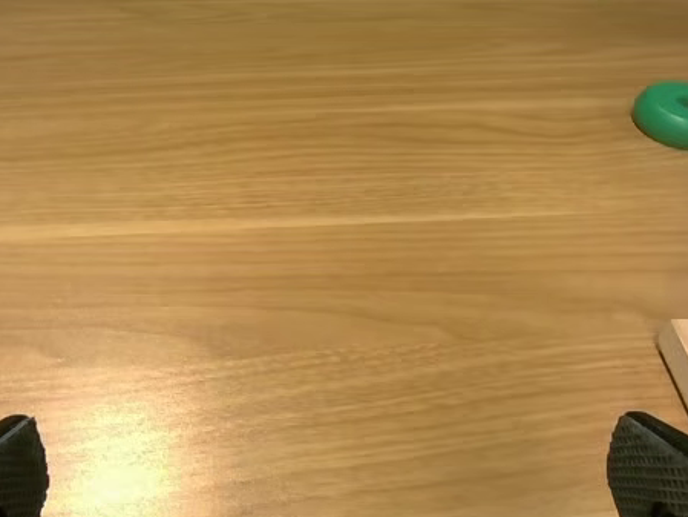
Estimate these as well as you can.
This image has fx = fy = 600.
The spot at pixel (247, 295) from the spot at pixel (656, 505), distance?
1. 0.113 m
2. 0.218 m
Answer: 2
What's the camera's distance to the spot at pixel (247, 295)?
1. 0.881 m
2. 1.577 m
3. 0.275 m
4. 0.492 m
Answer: 3
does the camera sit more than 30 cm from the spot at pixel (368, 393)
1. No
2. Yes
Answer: 1
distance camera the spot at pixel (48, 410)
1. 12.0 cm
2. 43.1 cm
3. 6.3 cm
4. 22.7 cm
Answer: 4
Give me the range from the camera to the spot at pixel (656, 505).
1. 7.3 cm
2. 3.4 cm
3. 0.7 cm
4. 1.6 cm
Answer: 1
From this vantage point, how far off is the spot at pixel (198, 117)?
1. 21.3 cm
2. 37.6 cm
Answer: 2
